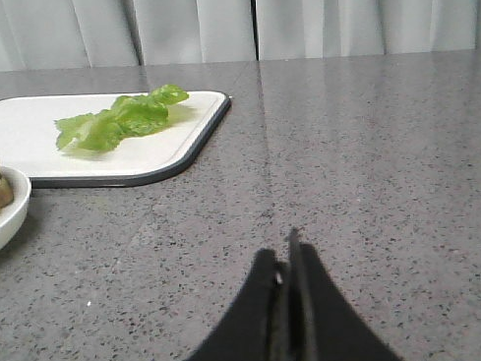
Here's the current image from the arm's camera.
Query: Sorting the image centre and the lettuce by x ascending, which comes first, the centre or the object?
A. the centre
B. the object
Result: B
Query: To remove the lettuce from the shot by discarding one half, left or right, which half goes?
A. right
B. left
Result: B
